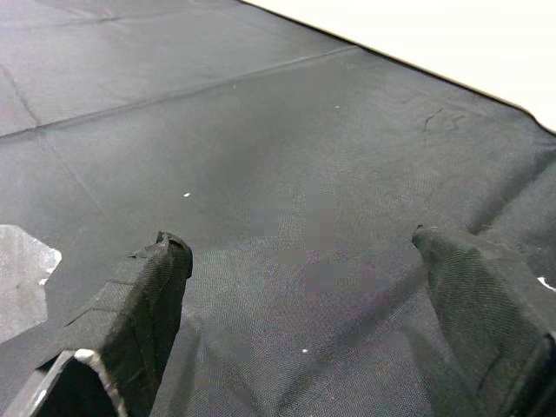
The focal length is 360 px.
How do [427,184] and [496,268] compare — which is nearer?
[496,268]

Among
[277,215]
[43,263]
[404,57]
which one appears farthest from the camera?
[404,57]

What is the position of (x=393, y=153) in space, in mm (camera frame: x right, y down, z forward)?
(71, -36, 224)

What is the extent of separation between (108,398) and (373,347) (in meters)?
0.09

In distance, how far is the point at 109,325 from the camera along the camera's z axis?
0.202 ft

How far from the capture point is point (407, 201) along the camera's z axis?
0.623ft

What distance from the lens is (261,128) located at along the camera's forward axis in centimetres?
23.5

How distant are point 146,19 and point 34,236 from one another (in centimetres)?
31.3

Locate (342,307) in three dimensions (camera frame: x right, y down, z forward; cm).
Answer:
(2.4, 3.8, 14.0)

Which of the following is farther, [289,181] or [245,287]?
[289,181]

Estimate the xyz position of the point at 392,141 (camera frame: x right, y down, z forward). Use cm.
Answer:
(7.4, -4.6, 23.4)

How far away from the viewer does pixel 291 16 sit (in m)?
0.41

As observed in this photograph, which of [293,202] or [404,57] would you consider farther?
[404,57]

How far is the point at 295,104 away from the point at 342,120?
0.123 ft

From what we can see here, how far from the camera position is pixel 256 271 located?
0.15 metres

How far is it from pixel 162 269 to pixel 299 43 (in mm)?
326

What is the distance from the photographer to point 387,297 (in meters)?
0.14

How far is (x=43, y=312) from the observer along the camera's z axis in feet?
0.42

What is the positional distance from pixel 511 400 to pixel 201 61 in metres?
0.32

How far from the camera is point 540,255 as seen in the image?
16.8 centimetres

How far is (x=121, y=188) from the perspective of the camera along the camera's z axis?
18.2 centimetres

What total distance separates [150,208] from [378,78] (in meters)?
0.23

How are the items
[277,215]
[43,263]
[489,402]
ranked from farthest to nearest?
[277,215], [43,263], [489,402]
